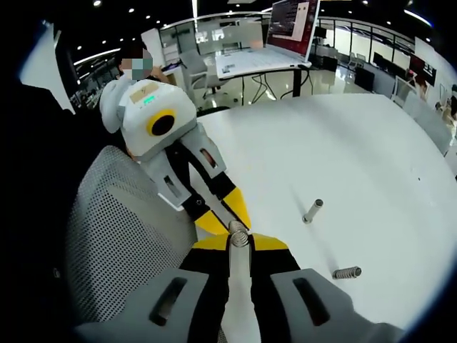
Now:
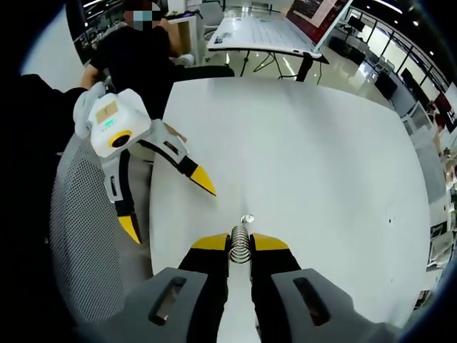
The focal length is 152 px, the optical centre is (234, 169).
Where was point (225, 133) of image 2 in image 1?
[256, 150]
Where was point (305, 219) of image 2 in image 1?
[354, 199]
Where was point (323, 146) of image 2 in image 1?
[340, 139]
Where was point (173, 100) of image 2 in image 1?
hidden
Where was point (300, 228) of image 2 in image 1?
[354, 209]
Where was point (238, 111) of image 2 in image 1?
[259, 131]
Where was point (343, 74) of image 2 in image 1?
[324, 86]
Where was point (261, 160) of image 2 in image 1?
[297, 163]
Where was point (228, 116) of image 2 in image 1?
[253, 136]
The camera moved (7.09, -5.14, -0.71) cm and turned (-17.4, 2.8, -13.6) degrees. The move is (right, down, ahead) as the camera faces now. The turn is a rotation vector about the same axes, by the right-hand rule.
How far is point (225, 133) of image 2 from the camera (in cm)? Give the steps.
In image 1: (256, 150)
Lens distortion: small
Without the rotation = (256, 150) rotated by (17.4, -2.8, 13.6) degrees = (260, 106)
Disparity in x = 260 - 225 = 35 px
Pixels from centre = 260 - 234 = 26 px
Depth = (focal length * move right - pixels from centre * move ahead) / disparity = (152 * 7.09 - 26 * (-0.71)) / 35 = (1077.68 - (-18.46)) / 35 = 1096.14 / 35 = 31.3 cm
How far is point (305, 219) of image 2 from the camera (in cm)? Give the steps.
In image 1: (354, 199)
Lens distortion: too large to triangulate
Estimated depth ≈ 24.4 cm
